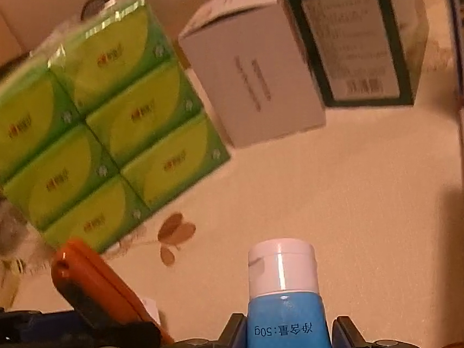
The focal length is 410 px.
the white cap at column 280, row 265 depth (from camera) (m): 0.142
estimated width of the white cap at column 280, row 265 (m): 0.024
